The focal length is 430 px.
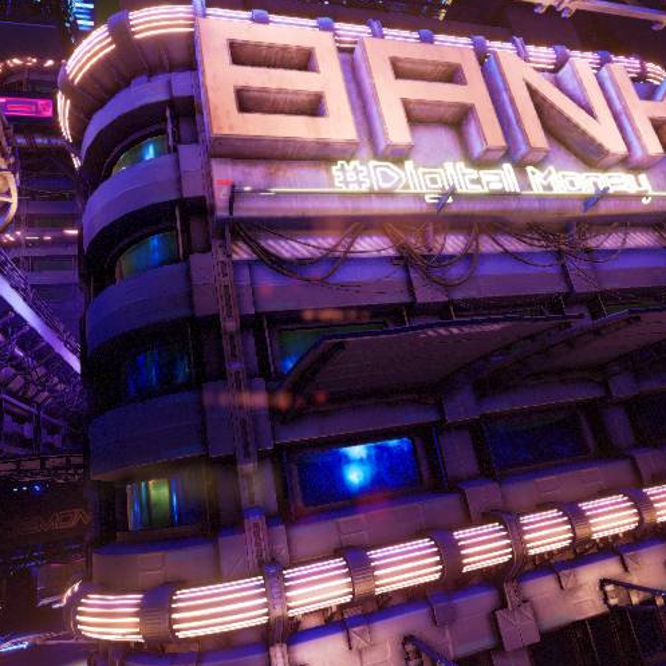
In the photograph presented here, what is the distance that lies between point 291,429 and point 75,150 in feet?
38.5

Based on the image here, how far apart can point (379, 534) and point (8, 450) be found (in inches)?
696

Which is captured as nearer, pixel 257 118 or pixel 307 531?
pixel 307 531

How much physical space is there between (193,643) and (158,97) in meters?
12.5

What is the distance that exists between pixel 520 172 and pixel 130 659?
48.5 ft

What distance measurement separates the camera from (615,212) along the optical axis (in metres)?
13.1

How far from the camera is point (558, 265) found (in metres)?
13.1

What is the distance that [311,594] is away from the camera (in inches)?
290

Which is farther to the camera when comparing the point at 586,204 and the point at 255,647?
the point at 586,204

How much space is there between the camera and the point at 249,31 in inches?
403

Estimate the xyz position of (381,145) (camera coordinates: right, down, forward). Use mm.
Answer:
(1085, -4474, 10633)

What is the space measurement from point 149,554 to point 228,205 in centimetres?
732

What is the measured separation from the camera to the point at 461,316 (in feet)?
40.3

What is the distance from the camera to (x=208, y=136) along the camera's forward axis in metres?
9.14

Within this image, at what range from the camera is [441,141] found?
11836 mm

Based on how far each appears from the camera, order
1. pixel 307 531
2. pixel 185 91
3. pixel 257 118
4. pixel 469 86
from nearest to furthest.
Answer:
pixel 307 531 < pixel 257 118 < pixel 185 91 < pixel 469 86

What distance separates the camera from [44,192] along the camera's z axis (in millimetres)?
41317

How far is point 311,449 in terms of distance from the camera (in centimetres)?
961

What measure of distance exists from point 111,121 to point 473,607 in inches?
573

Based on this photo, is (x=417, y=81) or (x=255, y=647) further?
(x=417, y=81)

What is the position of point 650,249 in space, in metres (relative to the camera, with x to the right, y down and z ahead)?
(9.85, -2.56, 14.52)

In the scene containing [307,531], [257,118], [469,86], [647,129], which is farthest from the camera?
[647,129]

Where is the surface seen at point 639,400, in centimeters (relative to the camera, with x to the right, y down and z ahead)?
(868, 196, 1301)
